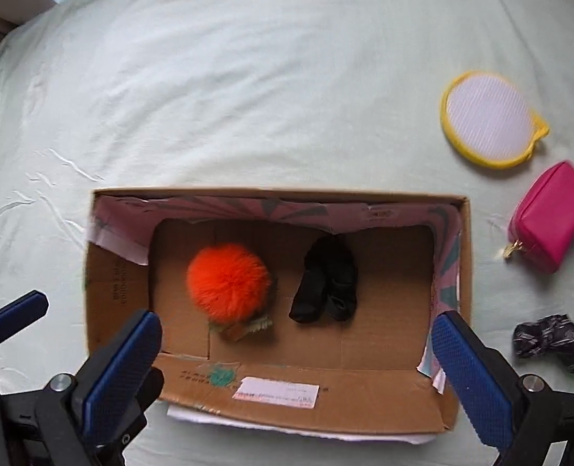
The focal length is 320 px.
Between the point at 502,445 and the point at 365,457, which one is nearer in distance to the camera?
the point at 502,445

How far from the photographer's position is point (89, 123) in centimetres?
36.3

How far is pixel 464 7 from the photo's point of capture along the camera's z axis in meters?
0.25

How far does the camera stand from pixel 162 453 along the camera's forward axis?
29.3cm

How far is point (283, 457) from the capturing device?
260 mm

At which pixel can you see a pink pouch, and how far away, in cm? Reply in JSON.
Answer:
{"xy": [553, 215], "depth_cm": 19.3}

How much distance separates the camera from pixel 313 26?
29.5cm

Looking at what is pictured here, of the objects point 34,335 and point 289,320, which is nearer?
point 289,320

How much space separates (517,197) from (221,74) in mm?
323

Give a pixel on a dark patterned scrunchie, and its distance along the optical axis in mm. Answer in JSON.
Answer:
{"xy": [555, 340], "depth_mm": 185}

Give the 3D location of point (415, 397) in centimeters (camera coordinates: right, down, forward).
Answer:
(9.2, 12.0, 19.8)

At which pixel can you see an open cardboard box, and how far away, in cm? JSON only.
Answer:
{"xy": [116, 274], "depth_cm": 25.8}

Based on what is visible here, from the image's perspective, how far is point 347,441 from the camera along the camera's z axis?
0.25m

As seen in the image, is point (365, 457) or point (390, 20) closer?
point (365, 457)

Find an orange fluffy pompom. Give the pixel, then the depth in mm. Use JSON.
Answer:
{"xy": [228, 280], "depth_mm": 244}

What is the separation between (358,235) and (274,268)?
0.08m

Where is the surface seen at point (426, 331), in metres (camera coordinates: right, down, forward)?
(0.116, 0.083, 0.242)

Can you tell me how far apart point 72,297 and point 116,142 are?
0.21 metres

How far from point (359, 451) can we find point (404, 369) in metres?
0.09

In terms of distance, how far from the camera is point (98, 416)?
0.207ft

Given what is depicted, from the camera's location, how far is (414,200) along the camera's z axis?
180mm
